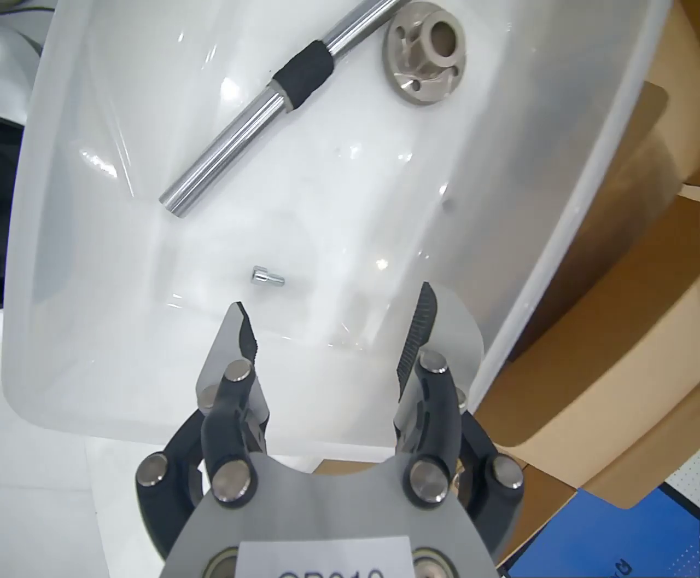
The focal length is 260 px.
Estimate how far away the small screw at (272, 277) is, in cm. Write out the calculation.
True span ≈ 2.2 cm
Opposite edges: (252, 273), (284, 280)
Apparent span = √((284 − 252)² + (280 − 273)²) = 33 px
Distance from the camera = focal length × true span ÷ apparent span = 260 × 2.2 ÷ 33 = 17.3 cm
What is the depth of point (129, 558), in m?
0.237
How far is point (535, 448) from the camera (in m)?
0.227
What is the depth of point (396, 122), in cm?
17.8
